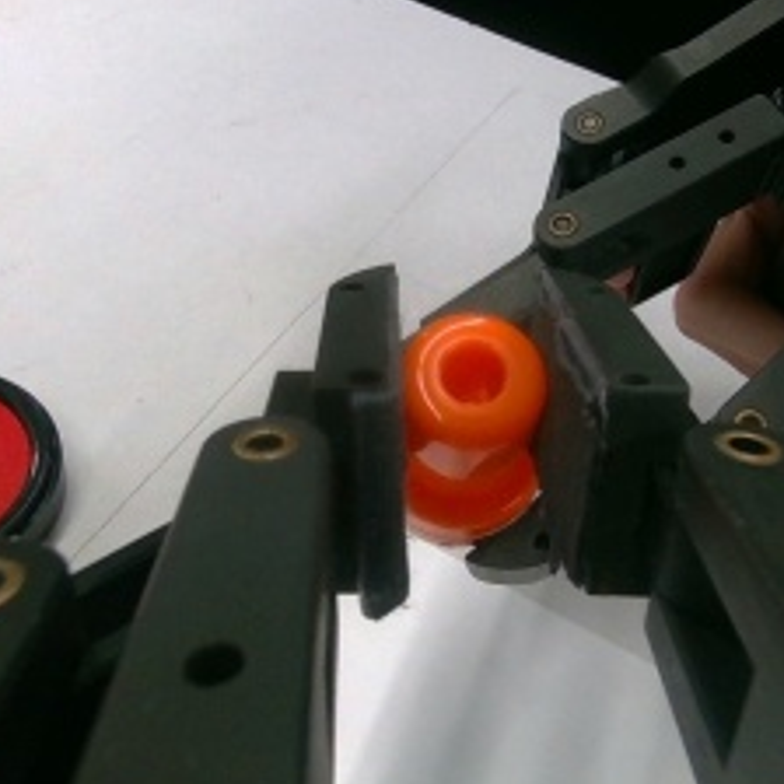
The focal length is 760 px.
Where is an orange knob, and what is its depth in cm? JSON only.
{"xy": [470, 362], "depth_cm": 10.4}
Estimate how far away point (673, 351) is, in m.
0.292
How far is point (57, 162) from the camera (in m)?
0.288
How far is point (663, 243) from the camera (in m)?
0.140
